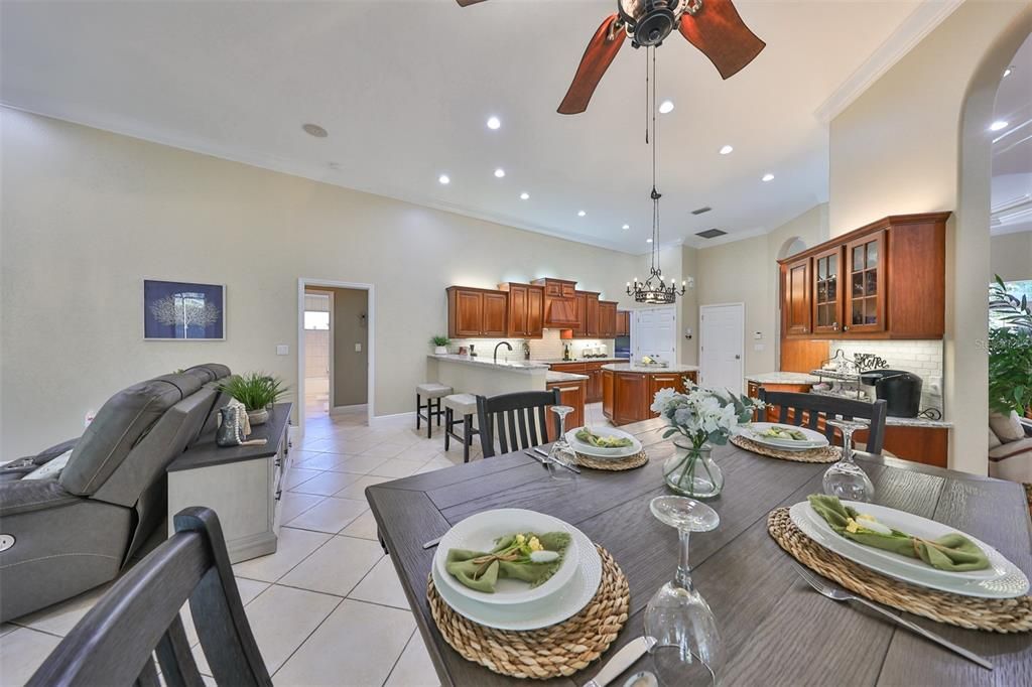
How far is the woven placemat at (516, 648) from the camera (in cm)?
61.9
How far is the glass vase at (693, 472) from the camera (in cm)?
115.4
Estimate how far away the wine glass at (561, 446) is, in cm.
142.7
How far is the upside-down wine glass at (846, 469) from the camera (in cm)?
110.4
